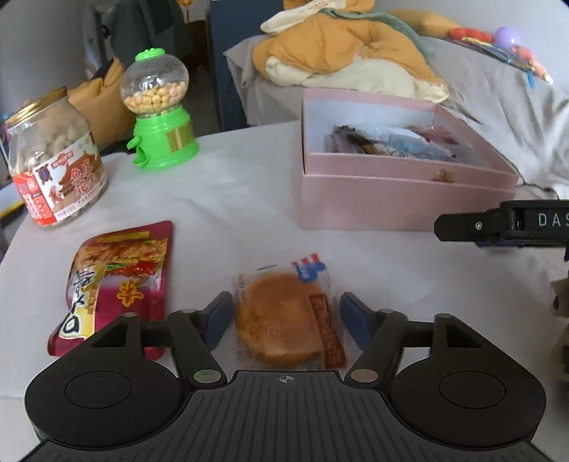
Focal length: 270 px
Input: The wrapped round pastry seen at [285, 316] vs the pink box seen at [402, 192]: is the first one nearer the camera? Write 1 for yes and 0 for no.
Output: 1
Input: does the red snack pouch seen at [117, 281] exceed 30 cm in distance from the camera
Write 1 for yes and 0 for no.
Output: 0
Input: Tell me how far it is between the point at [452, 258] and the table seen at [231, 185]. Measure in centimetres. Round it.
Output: 21
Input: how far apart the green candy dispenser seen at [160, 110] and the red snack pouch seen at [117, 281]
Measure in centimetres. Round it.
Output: 21
